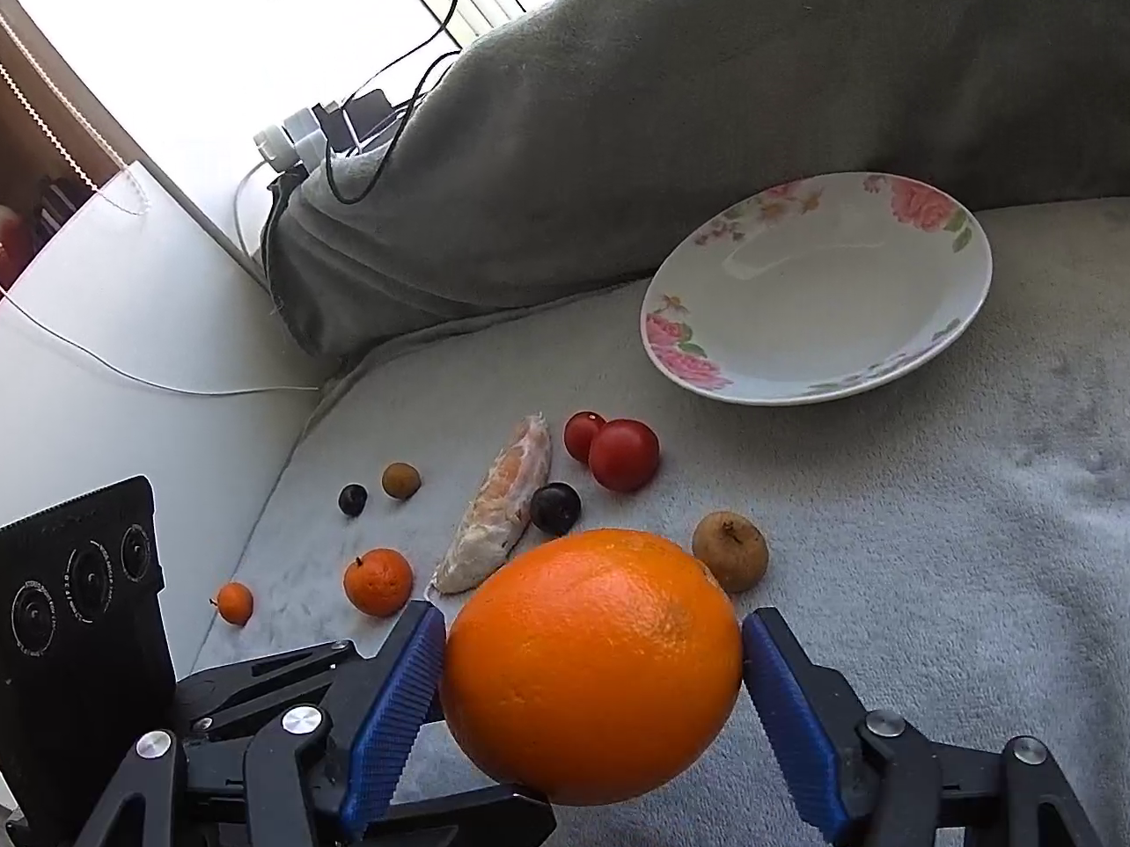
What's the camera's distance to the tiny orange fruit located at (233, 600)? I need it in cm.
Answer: The tiny orange fruit located at (233, 600) sits about 38.5 cm away.
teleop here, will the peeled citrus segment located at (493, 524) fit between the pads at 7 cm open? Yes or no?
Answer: yes
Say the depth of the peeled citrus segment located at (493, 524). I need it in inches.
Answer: Looks like 10.3 in.
